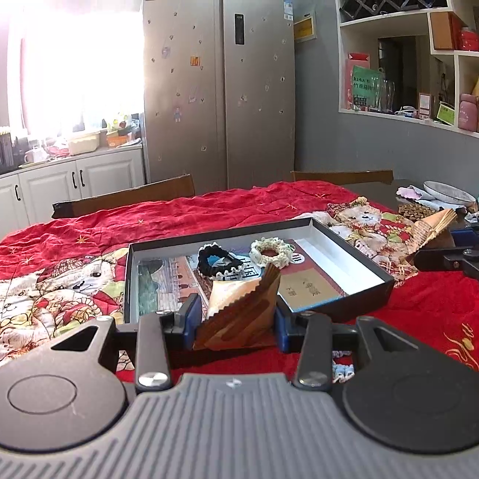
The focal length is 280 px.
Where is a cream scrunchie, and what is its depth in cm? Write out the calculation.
Pixel: (284, 250)
Opposite edges: (250, 251), (292, 254)
Span in pixels = √((292 - 250)² + (254 - 251)²) = 42 px
Actual span ≈ 6.5 cm
Depth = focal length × actual span / span in pixels = 280 × 6.5 / 42 = 43.3 cm
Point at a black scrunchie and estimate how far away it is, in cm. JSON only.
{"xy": [212, 250], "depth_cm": 39.5}
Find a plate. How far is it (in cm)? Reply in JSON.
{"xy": [462, 198], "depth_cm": 69.3}
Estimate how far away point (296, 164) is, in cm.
177.8
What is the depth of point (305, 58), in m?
1.429
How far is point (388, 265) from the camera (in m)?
0.398
